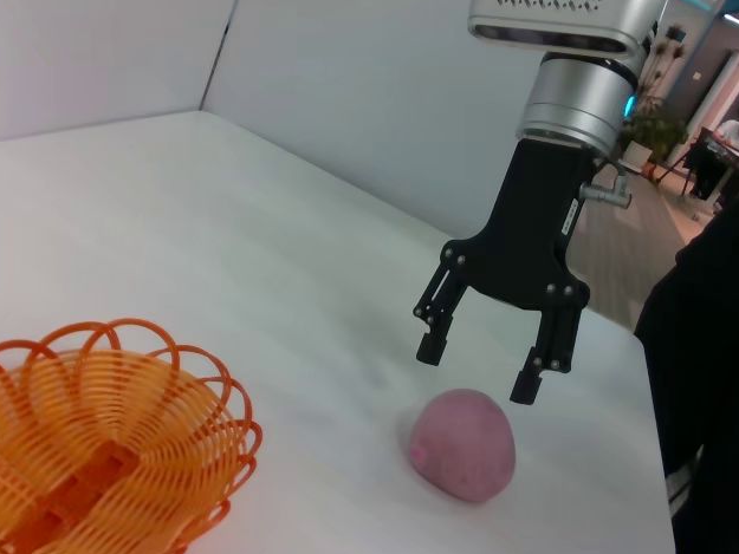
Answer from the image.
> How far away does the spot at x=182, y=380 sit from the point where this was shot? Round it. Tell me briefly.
Estimated at 37cm.
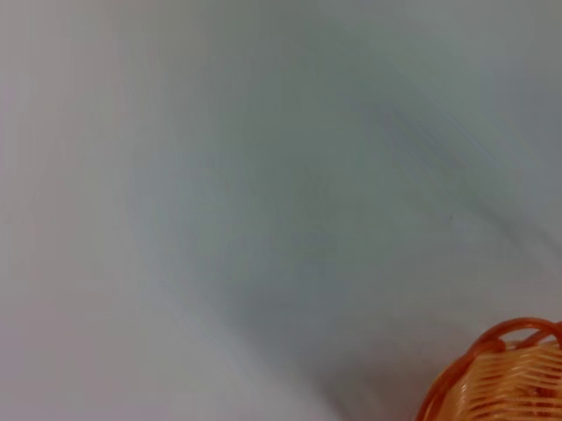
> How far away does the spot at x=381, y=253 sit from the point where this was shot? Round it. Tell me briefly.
Estimated at 25cm.
